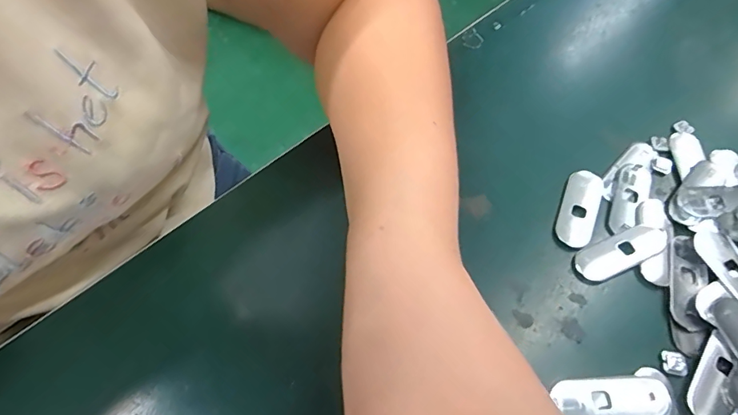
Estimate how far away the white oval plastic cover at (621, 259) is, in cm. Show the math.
Edges: (577, 272), (665, 231)
Real size ≈ 5.1 cm
Size in pixels = √((665 − 577)² + (272 − 231)²) = 97 px
Focal length ≈ 440 px
Depth = focal length × real size / size in pixels = 440 × 5.1 / 97 = 23.1 cm
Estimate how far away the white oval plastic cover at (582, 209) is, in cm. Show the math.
Edges: (589, 171), (568, 247)
Real size ≈ 4.4 cm
Size in pixels = √((589 − 568)² + (247 − 171)²) = 79 px
Depth = focal length × real size / size in pixels = 440 × 4.4 / 79 = 24.5 cm
